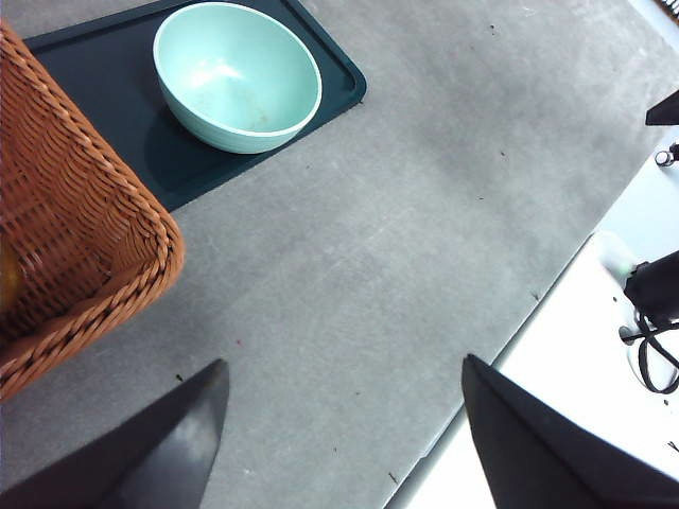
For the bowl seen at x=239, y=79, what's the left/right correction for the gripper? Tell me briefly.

Maybe 0.092 m to the left.

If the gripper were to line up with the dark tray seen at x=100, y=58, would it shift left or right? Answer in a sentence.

I'd say left.

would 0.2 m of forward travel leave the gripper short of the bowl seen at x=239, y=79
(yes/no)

Yes

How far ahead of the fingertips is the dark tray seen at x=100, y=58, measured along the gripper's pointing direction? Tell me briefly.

Looks like 0.295 m.

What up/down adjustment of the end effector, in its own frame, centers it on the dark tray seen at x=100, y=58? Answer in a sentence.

Shift 0.082 m up to line up.

